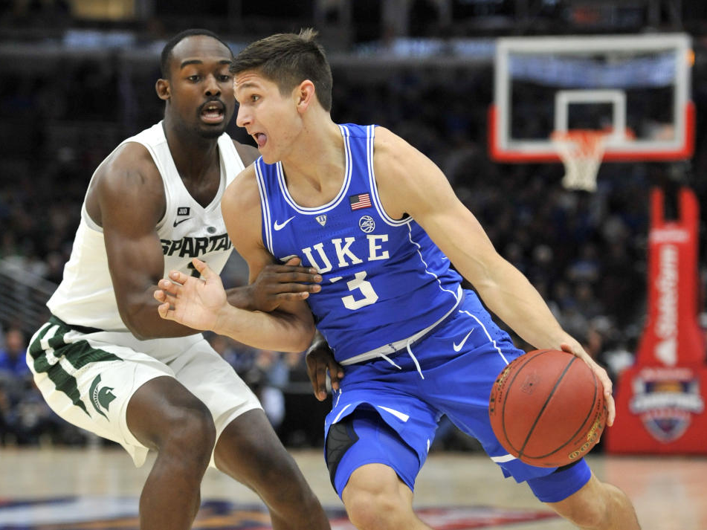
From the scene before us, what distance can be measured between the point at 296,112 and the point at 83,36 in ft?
105

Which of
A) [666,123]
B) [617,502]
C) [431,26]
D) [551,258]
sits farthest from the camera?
[431,26]

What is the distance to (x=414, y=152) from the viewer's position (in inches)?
268

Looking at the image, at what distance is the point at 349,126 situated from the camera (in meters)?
7.07

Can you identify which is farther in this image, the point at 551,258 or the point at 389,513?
the point at 551,258

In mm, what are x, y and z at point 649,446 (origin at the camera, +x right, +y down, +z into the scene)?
(3339, 2047, 21846)

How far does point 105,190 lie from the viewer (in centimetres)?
737

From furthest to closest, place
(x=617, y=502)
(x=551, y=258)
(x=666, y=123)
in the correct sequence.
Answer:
(x=551, y=258), (x=666, y=123), (x=617, y=502)

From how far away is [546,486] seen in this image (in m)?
7.04

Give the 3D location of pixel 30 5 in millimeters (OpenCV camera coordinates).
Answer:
(-6501, -5216, 38903)

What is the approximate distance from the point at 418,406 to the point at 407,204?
769mm

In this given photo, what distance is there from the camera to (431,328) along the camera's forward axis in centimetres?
716

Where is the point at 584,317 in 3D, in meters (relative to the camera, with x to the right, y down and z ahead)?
(3.20, 0.72, 26.81)

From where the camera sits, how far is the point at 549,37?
31127mm

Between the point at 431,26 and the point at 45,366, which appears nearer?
the point at 45,366

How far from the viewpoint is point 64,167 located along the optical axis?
3728 centimetres

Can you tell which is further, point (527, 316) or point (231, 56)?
point (231, 56)

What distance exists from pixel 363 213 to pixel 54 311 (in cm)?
186

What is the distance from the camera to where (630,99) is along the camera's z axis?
914 inches

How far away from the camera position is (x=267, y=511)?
13.7 meters

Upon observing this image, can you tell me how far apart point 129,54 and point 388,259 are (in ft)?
102

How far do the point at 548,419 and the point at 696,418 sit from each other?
1568 cm

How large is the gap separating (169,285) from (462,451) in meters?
16.7
